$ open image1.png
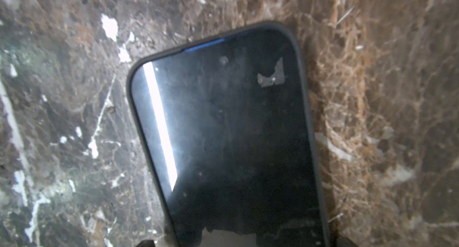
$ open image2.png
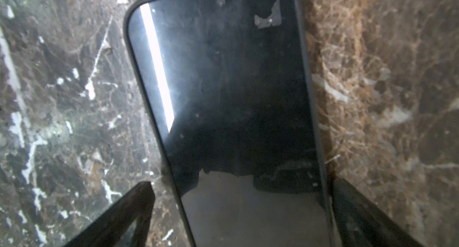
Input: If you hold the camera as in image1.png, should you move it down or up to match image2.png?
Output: down
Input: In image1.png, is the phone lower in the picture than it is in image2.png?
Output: yes
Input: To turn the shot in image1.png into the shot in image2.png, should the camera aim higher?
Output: no
